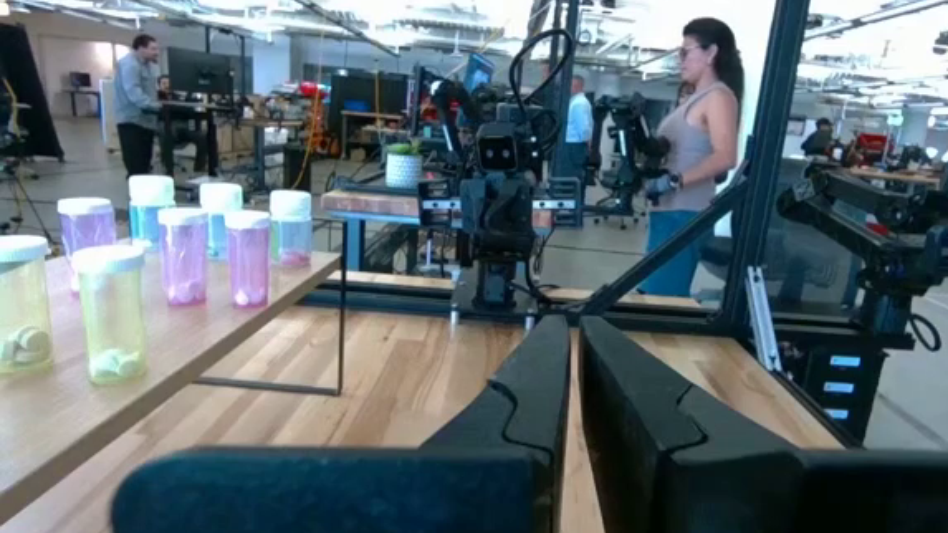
left or right the pink bottle at 244,220 ... left
range to the pink bottle at 244,220 (cm) ... 33.8
the white cap at 108,259 distance along gripper axis (cm) ... 13.4
hand lateral shift for the white cap at 108,259 (cm) ... left: 20.9
